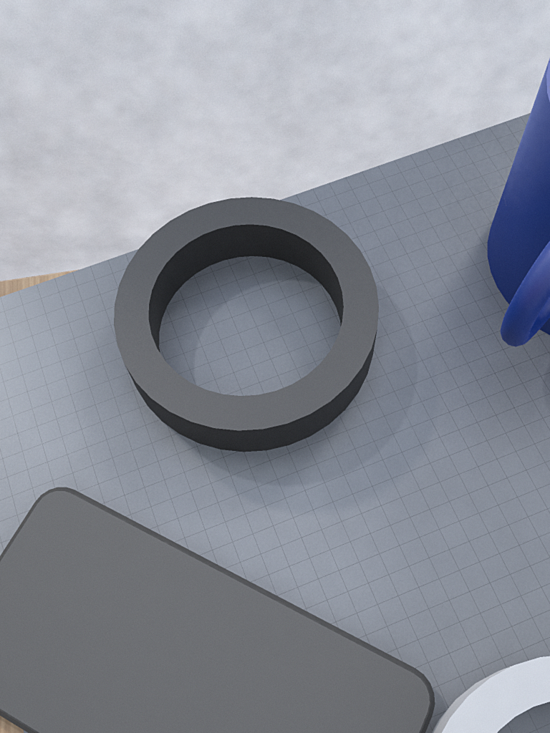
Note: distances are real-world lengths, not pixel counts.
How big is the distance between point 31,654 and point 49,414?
93 millimetres

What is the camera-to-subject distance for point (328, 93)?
71.3cm

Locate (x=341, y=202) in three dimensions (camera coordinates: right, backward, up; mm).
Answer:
(30, -363, 74)

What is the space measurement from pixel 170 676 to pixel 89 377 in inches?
4.83

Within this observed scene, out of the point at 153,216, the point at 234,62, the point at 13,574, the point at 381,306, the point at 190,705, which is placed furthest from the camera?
the point at 153,216

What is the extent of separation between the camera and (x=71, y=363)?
1.099 ft

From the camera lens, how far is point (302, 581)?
0.294m

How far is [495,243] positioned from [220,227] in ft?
0.372

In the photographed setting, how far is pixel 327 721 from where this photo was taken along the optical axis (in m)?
0.267

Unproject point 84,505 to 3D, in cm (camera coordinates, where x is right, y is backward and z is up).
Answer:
(-7.1, -30.1, -5.1)

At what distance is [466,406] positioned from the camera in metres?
0.320

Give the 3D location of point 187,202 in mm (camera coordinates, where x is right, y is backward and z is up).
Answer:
(-88, -823, 167)

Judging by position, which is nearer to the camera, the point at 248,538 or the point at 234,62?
the point at 248,538

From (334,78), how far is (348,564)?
1.688ft

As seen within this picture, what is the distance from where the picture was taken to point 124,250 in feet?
2.895

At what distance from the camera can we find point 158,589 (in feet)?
0.942

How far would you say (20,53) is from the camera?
626 mm

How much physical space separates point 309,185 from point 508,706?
0.646 m

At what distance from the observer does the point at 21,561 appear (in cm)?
29.3

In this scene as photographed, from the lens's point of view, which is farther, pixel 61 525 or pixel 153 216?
pixel 153 216

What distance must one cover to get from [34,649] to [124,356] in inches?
4.28

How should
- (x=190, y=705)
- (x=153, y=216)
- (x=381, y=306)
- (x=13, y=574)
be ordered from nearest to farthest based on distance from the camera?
(x=190, y=705) → (x=13, y=574) → (x=381, y=306) → (x=153, y=216)

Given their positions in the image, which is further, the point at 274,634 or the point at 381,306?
the point at 381,306
